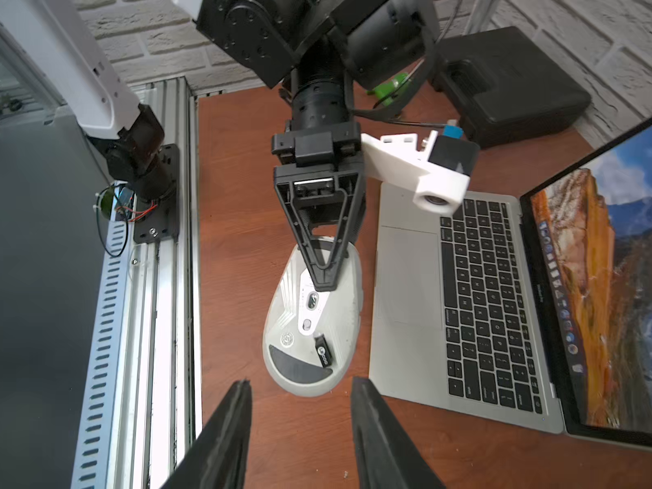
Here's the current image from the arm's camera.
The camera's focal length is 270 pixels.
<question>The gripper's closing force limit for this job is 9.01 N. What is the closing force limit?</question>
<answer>9.01 N</answer>
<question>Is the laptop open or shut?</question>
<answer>open</answer>
<question>Depth reading at the red-brown wooden counter at <247, 212> in inches? A rough figure will do. Just the number.</question>
<answer>18</answer>
<question>Tell me the distance from the viewpoint to the spot at pixel <335, 383>. Use inches. A rough figure will do. Just the number.</question>
<answer>7</answer>
<question>distance camera the slim silver-grey laptop at <488, 296>
Use inches. A rough figure will do. Just the number.</question>
<answer>15</answer>
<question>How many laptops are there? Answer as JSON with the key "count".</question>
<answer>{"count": 1}</answer>
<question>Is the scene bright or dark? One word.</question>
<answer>Bright</answer>
